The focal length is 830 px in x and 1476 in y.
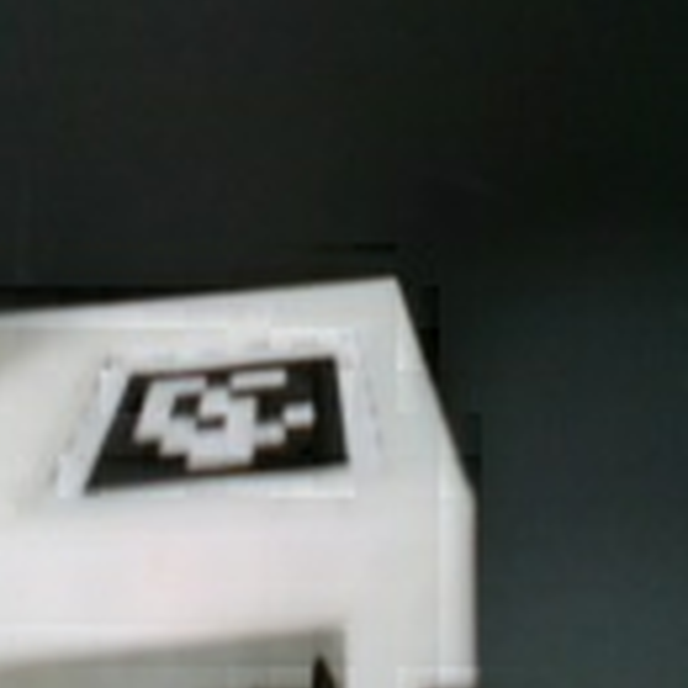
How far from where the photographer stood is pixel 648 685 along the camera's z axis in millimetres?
111

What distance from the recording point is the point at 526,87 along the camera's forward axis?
9.9 cm

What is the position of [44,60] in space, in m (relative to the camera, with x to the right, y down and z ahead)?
(-0.035, -0.019, 0.097)

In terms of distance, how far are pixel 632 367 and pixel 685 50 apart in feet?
0.073

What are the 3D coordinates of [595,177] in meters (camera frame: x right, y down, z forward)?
(0.030, -0.011, 0.101)

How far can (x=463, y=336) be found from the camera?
4.07 inches

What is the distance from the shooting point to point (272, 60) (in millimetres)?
98

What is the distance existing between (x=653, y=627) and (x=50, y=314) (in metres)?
0.080

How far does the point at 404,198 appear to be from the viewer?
0.330ft

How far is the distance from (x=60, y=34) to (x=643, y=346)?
73 millimetres

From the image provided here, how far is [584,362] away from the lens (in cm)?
10.4

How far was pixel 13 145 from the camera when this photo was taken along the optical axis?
0.321 feet

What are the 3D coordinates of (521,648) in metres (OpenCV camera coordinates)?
(0.023, 0.022, 0.109)

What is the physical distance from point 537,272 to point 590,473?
0.016 metres

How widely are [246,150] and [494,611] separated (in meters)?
0.046

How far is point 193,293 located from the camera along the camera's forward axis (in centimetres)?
10.1

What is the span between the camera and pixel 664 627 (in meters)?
0.110
